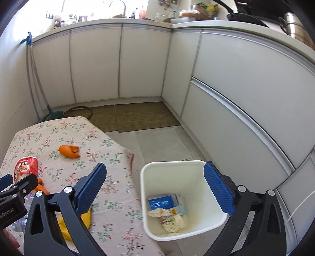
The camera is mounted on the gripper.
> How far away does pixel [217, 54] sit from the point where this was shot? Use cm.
45.1
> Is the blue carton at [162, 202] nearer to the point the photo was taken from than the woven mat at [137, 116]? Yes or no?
Yes.
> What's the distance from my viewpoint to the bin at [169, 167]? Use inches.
14.1
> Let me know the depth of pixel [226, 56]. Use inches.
16.0
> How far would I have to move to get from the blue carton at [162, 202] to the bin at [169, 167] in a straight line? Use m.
0.211
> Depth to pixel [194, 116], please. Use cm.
71.9
